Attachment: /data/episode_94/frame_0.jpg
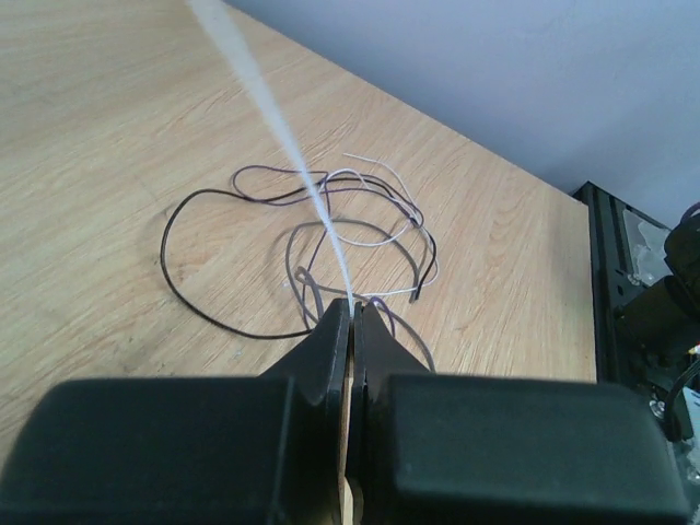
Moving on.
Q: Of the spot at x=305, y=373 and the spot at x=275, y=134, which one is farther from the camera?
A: spot at x=275, y=134
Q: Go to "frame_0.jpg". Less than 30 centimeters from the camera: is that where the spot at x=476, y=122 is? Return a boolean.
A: False
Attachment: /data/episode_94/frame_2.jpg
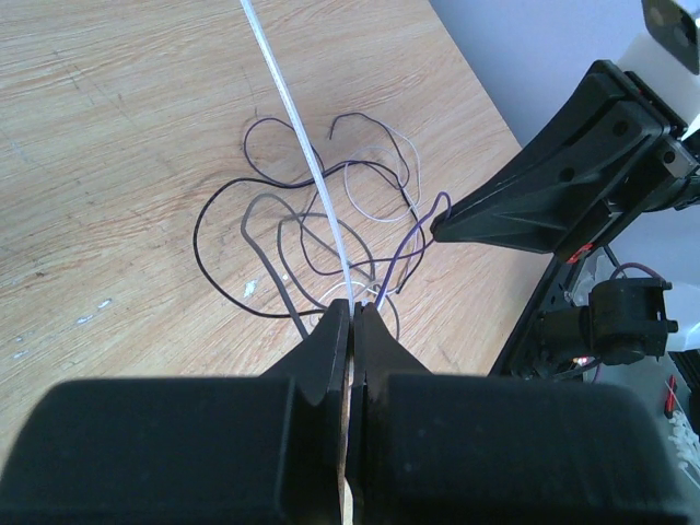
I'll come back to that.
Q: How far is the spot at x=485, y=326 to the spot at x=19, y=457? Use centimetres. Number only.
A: 52.3
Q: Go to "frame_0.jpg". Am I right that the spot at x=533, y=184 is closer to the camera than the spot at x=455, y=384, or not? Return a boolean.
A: False
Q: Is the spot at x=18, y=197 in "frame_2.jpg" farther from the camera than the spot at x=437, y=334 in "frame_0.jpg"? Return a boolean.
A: False
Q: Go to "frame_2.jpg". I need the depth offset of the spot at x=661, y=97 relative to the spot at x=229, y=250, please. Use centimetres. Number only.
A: -13.7
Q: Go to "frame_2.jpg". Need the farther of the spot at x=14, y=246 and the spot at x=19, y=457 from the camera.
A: spot at x=14, y=246
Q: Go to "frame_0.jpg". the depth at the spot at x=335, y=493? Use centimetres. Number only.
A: 7.2
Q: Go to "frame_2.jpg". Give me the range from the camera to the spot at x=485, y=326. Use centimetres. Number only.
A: 51.6
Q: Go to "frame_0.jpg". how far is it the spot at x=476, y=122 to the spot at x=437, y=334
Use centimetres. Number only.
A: 43.6
